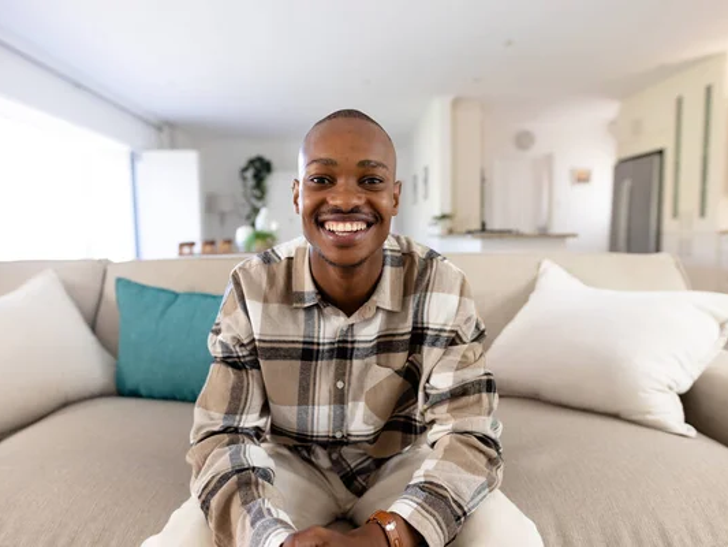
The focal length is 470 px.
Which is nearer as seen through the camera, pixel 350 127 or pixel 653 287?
pixel 350 127

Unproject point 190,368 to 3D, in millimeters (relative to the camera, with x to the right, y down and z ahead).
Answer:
(-482, 264, 1307)

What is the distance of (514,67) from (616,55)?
912 mm

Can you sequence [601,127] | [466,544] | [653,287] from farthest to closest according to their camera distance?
1. [601,127]
2. [653,287]
3. [466,544]

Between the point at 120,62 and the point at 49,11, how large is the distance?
1090 millimetres

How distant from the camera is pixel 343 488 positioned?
84cm

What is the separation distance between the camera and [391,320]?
792 mm

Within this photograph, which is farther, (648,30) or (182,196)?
(182,196)

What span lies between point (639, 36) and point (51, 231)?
18.6 feet

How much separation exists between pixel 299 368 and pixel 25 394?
2.81ft

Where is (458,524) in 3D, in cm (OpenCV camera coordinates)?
(13, 35, 65)

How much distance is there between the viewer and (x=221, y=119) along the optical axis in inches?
276

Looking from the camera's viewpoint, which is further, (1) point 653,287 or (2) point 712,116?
(2) point 712,116

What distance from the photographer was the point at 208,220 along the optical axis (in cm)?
884

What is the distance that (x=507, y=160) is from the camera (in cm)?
821

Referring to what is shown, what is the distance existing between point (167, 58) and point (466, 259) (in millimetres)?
3986

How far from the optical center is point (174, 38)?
386cm

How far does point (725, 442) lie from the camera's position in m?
1.09

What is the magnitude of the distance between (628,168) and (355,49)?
397 centimetres

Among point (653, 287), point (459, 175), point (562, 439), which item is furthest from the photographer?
point (459, 175)

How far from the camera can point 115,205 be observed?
19.6ft

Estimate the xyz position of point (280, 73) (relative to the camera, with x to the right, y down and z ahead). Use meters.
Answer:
(-0.85, -2.05, 4.82)

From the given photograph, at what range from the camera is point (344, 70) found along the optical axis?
473cm
